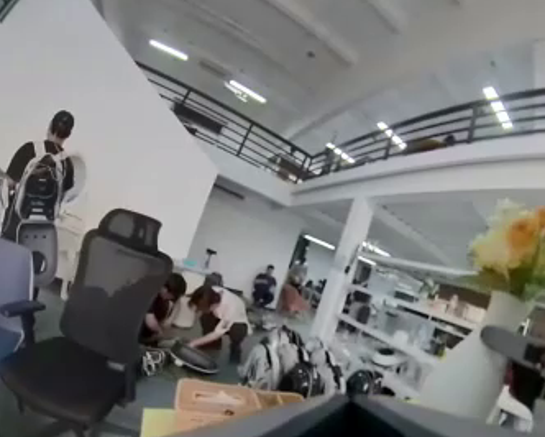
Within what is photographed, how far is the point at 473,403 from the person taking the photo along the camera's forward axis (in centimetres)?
16.5

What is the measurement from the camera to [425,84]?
15.715 feet

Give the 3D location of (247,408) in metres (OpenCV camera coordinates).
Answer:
(-0.079, 0.400, 0.449)

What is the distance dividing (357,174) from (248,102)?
19.186 ft

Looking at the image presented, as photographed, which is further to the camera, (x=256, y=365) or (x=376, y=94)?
(x=376, y=94)

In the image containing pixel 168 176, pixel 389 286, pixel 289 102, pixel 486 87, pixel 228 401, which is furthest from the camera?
pixel 289 102

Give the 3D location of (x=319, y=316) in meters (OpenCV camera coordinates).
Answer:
(0.599, 1.322, 3.152)

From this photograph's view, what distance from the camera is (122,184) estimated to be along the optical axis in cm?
300.9

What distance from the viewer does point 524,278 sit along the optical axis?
18.4cm

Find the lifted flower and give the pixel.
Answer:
(522, 247)

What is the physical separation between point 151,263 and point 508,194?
9.024ft

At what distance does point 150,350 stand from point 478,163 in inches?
134.75

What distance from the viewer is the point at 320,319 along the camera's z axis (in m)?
3.107

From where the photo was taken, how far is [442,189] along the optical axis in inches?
86.28

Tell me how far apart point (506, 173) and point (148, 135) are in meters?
3.893

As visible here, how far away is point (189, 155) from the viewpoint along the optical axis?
131.95 inches

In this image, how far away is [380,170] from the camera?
10.079 feet

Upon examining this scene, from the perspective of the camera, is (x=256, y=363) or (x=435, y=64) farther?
(x=435, y=64)
